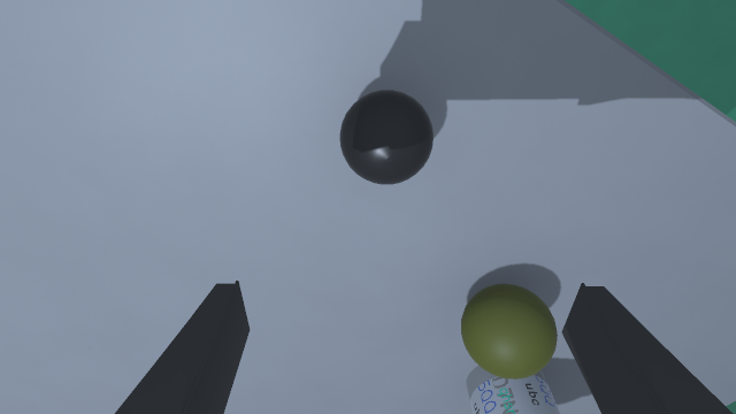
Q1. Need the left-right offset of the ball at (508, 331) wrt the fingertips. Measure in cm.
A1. Right 6.9 centimeters

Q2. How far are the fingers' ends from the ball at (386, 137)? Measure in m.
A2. ~0.082 meters

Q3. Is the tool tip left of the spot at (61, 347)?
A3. No

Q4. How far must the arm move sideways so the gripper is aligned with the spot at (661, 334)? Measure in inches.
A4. Right 8.3 inches

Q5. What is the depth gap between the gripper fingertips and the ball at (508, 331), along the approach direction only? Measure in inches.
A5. ~3.1 inches

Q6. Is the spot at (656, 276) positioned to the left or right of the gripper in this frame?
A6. Right

